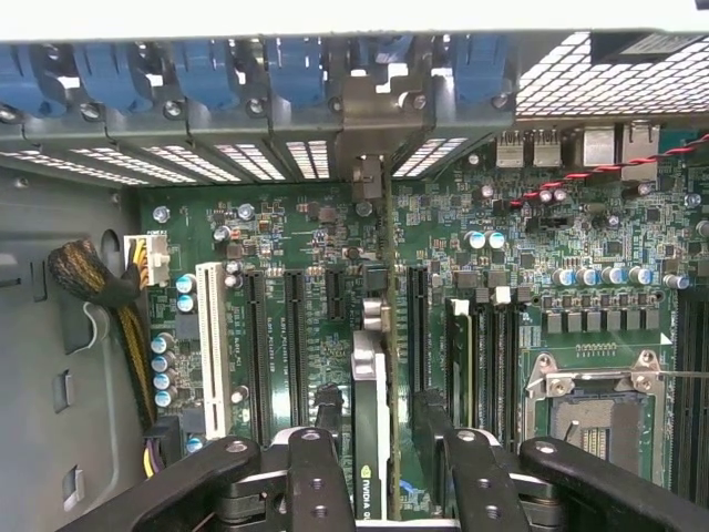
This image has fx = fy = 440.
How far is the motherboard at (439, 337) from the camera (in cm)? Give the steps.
Physical size ≈ 27.2 cm
Edge pixels: (155, 360), (677, 319)
Size in pixels = √((677 − 155)² + (360 − 319)²) = 524 px
Distance = focal length × physical size ÷ size in pixels = 440 × 27.2 ÷ 524 = 22.8 cm
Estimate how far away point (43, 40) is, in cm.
6.8
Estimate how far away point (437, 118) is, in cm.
11.1
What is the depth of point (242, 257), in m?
0.220
